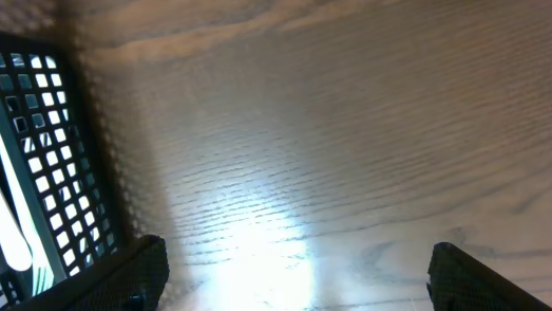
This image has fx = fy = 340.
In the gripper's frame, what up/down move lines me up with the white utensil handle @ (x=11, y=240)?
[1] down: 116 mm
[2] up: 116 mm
[1]
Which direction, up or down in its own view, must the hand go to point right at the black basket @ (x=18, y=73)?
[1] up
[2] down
[1]
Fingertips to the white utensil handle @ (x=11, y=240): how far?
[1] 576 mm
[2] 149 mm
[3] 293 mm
[3]
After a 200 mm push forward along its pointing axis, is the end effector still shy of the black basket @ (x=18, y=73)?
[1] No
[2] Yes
[1]
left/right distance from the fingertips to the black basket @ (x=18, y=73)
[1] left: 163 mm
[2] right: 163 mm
[1]
